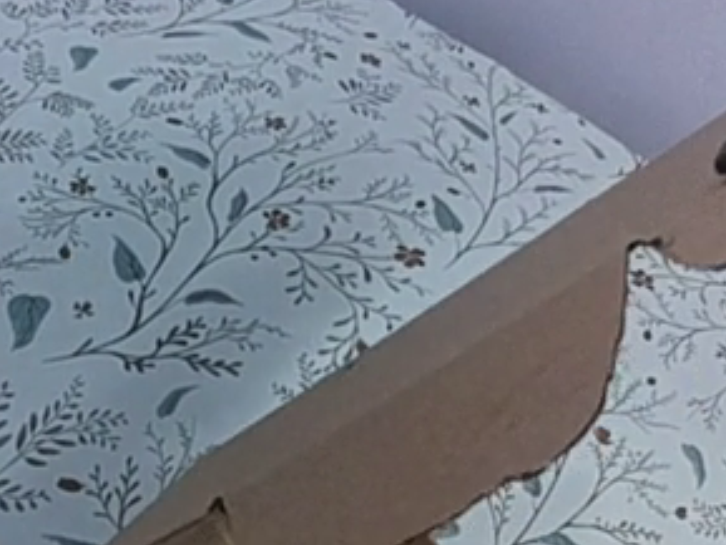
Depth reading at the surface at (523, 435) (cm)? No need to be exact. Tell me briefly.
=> Depth: 14 centimetres.
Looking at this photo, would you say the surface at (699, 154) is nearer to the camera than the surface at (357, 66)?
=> yes
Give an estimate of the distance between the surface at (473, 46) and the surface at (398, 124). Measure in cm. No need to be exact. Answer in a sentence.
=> The distance is about 23 centimetres.
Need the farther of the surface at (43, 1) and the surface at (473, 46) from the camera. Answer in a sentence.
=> The surface at (473, 46) is deeper.
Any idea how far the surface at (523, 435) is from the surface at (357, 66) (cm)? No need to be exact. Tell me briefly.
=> roughly 50 centimetres
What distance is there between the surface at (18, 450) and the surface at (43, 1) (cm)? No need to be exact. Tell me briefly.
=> Looks like 37 centimetres.
